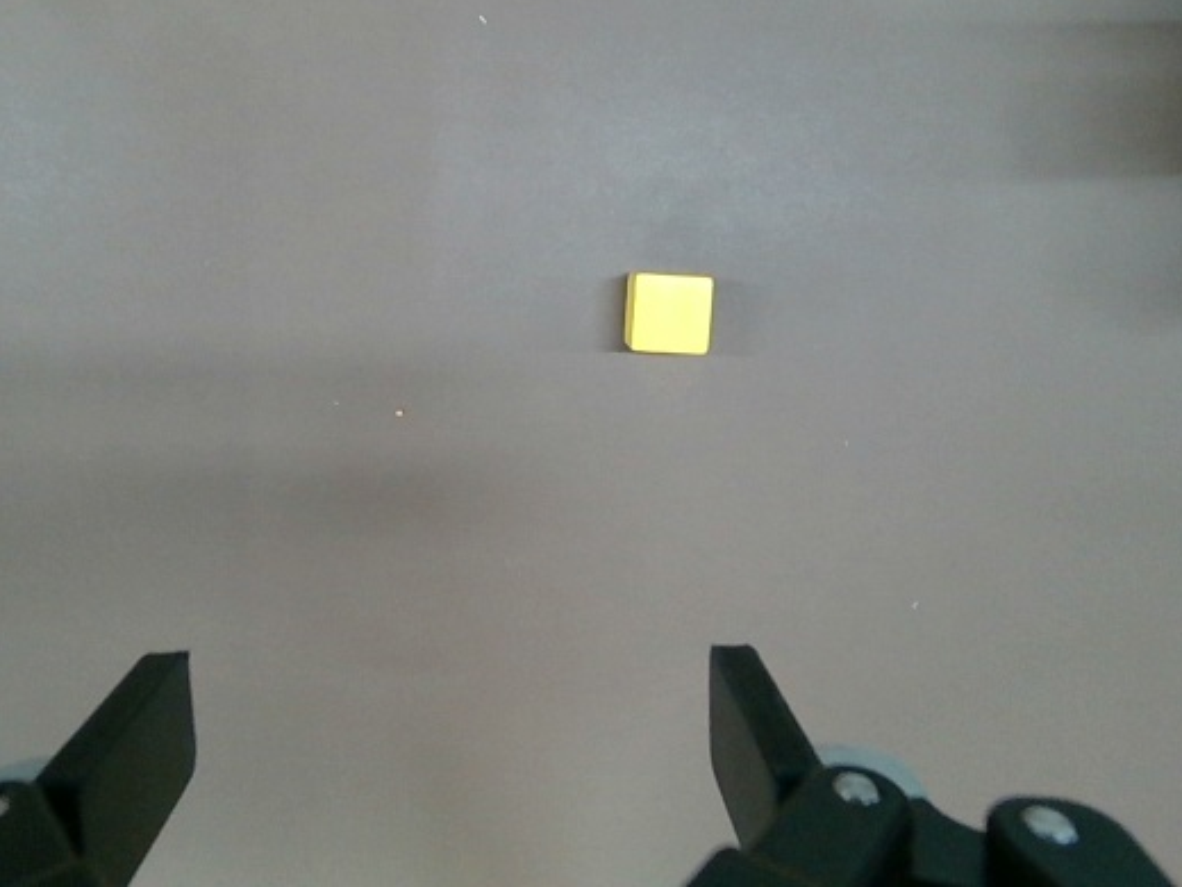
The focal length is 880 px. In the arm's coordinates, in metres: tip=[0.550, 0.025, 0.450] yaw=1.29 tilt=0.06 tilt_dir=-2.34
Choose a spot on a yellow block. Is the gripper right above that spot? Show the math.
Yellow block: at (669, 305)
Spot straight below the gripper: (522, 372)
Gap right in the image: about 0.095 m
Gap up in the image: about 0.048 m
Image right, in the arm's axes = (cos(yaw), sin(yaw)) = (cos(1.29), sin(1.29)) = (0.277, 0.961)
Image up, in the arm's axes = (-sin(yaw), cos(yaw)) = (-0.961, 0.277)
Move = gap right * image right + gap up * image up = 0.095 * (0.277, 0.961) + 0.048 * (-0.961, 0.277) = (-0.020, 0.105) m
New position = tip + move = (0.550, 0.025) + (-0.020, 0.105) = (0.530, 0.130) m
Distance to move = sqrt((-0.020)^2 + 0.105^2) = 0.107 m
Lined up (within 0.02 m)? 0.107 >= 0.02, so no
